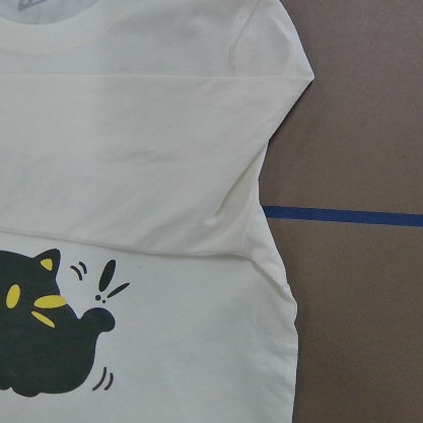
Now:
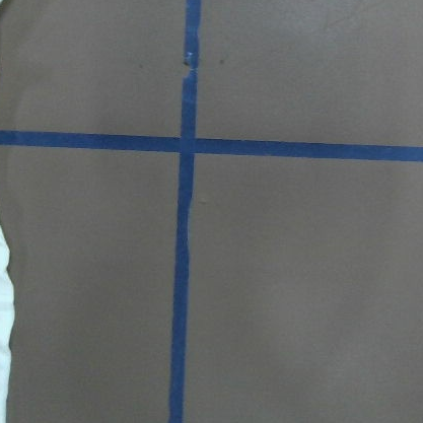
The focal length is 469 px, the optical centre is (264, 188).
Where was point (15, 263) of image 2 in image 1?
[299, 315]
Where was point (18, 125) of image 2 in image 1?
[302, 203]
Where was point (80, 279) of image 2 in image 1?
[353, 331]
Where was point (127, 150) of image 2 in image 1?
[392, 225]
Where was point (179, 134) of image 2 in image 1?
out of view
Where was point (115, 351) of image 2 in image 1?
[382, 393]
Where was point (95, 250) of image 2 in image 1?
[366, 307]
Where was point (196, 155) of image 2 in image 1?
out of view
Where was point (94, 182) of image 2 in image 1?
[365, 250]
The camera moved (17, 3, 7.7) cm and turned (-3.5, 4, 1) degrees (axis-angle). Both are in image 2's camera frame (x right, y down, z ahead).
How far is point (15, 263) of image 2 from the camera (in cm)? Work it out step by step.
In image 1: (299, 315)
Lens distortion: small
Without the rotation = (299, 315) rotated by (3.5, -4, -1) degrees = (268, 284)
Disparity in x = 268 - 15 = 253 px
Pixels from centre = 268 - 264 = 4 px
Depth = (focal length * move right - pixels from centre * move ahead) / disparity = (469 * 17 - 4 * 7.7) / 253 = (7973 - 30.8) / 253 = 7942.2 / 253 = 31.4 cm
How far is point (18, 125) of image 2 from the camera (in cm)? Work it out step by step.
In image 1: (302, 203)
Lens distortion: small
Without the rotation = (302, 203) rotated by (3.5, -4, -1) degrees = (269, 174)
Disparity in x = 269 - 18 = 251 px
Pixels from centre = 269 - 264 = 5 px
Depth = (focal length * move right - pixels from centre * move ahead) / disparity = (469 * 17 - 5 * 7.7) / 251 = (7973 - 38.5) / 251 = 7934.5 / 251 = 31.6 cm
